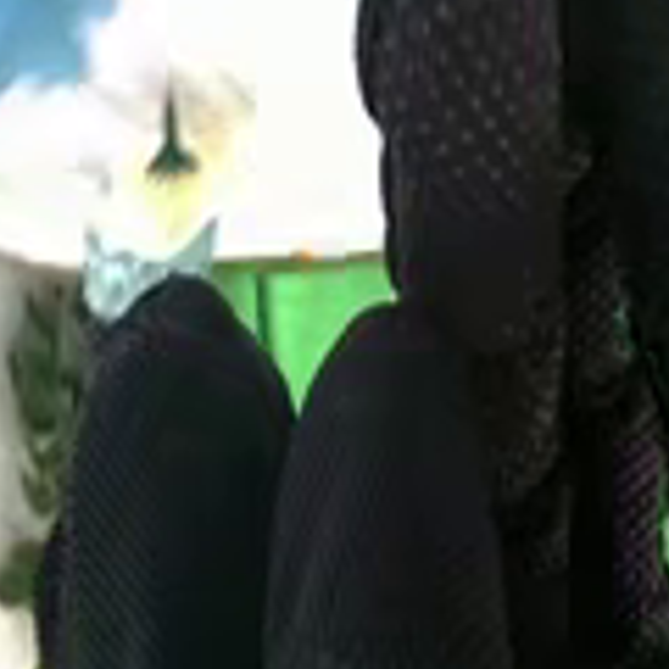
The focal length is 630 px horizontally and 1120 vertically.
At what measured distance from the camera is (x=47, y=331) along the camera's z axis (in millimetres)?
2855

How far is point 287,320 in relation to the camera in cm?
142.6

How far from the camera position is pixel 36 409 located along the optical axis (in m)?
2.85

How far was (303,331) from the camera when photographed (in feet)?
4.59

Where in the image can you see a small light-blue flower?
(147, 270)

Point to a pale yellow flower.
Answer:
(175, 153)

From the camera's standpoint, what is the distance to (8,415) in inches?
112.14

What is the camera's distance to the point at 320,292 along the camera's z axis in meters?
1.38

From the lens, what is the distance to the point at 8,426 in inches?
112.02

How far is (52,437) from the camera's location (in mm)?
2828
